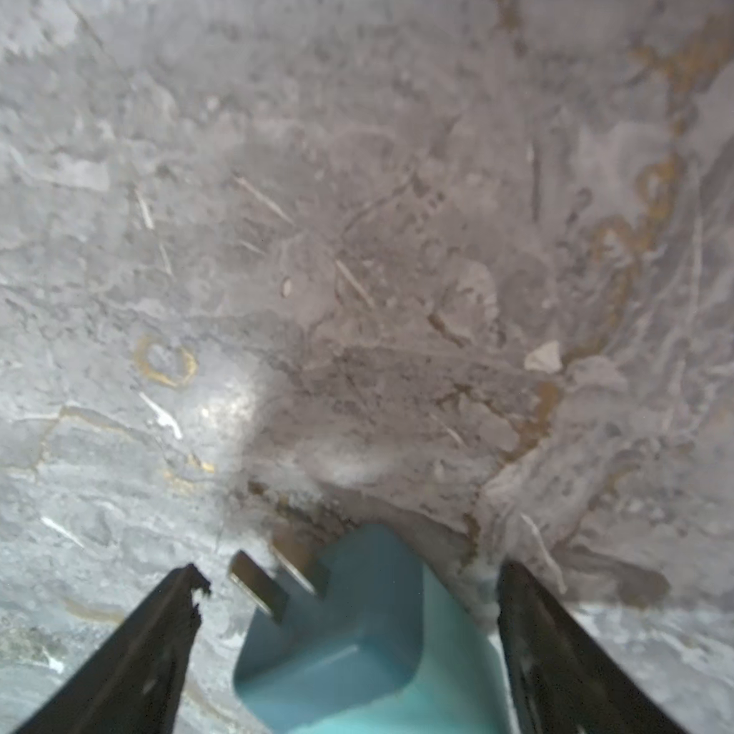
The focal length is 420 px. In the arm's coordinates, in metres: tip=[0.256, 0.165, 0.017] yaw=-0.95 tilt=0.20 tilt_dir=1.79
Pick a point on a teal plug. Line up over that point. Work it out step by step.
Teal plug: at (368, 651)
Where the gripper would land: (357, 594)
Error right in the picture ≈ 0.004 m
Error up in the picture ≈ 0.008 m (measured in the arm's xy plane; from this camera angle, the point appears below the landing spot)
Picture right, in the arm's axes = (cos(yaw), sin(yaw)) = (cos(-0.95), sin(-0.95)) = (0.582, -0.813)
Picture up, in the arm's axes = (-sin(yaw), cos(yaw)) = (0.813, 0.582)
Move = error right · picture right + error up · picture up = 0.004 · (0.582, -0.813) + 0.008 · (0.813, 0.582) = (0.009, 0.001) m
Goal = tip + move = (0.256, 0.165) + (0.009, 0.001) = (0.265, 0.166) m
Length of the move = √(0.009² + 0.001²) = 0.009 m
Lined up before moving (within 0.02 m)? 0.009 < 0.02, so yes
